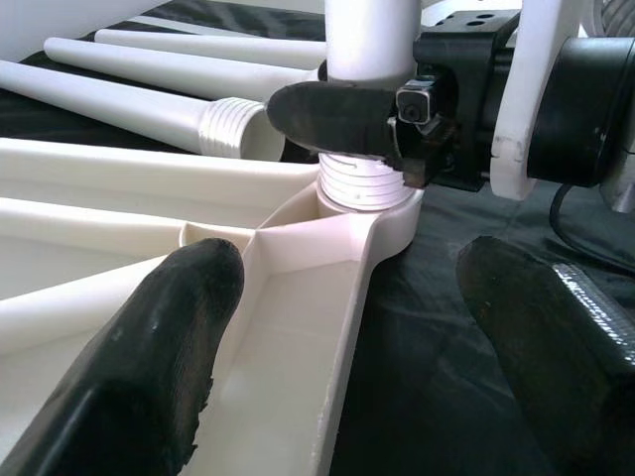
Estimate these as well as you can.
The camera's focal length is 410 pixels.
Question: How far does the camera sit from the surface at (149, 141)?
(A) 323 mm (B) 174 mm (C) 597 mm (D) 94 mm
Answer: (A) 323 mm

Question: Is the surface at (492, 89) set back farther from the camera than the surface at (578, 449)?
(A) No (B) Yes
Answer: (B) Yes

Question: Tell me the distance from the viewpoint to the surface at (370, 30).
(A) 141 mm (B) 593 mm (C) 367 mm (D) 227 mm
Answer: (A) 141 mm

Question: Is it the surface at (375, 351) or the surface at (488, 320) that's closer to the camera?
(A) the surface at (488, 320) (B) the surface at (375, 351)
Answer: (A) the surface at (488, 320)

